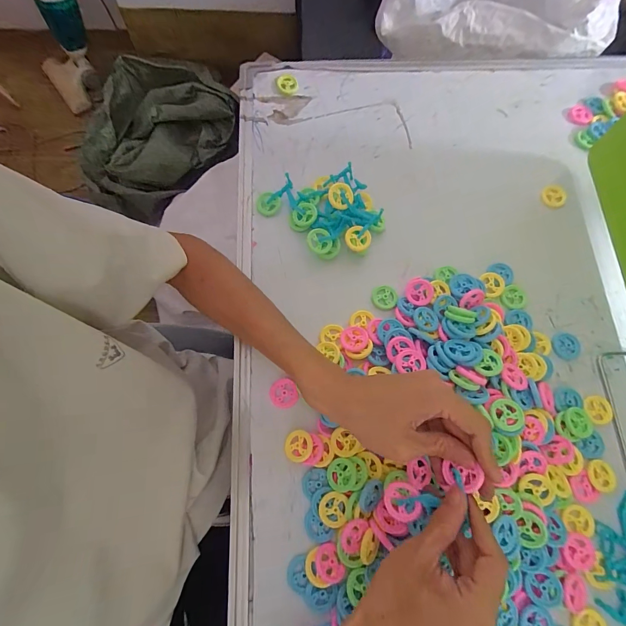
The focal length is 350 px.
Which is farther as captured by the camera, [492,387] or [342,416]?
[492,387]

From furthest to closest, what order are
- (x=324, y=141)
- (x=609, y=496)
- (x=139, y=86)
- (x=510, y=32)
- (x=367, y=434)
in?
(x=139, y=86) → (x=510, y=32) → (x=324, y=141) → (x=609, y=496) → (x=367, y=434)

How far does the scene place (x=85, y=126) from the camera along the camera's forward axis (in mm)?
1152

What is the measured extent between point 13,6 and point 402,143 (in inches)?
52.13

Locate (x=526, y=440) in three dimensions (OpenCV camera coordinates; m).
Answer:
(0.205, 0.123, 0.333)

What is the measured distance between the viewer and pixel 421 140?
474 mm

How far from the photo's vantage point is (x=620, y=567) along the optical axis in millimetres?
318

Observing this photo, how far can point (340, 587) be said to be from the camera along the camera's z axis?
1.016 ft

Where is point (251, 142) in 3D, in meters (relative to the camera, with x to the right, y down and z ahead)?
(-0.083, -0.230, 0.467)

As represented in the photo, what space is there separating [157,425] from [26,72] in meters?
1.493

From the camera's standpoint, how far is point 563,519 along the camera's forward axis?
33.3cm

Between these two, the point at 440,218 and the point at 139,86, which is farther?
the point at 139,86

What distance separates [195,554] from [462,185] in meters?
0.566

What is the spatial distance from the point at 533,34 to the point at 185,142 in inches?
29.51

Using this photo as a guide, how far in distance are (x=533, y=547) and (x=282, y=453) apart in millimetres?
241

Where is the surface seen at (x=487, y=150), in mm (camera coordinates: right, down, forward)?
(237, -221, 470)

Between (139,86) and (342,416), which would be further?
(139,86)

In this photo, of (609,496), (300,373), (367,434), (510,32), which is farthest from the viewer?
(510,32)

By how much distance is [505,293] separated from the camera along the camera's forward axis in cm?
39.8

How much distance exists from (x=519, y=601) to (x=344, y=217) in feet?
1.332

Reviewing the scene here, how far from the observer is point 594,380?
1.231 ft

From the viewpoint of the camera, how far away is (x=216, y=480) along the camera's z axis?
390 millimetres

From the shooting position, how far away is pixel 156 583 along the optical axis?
0.327 metres
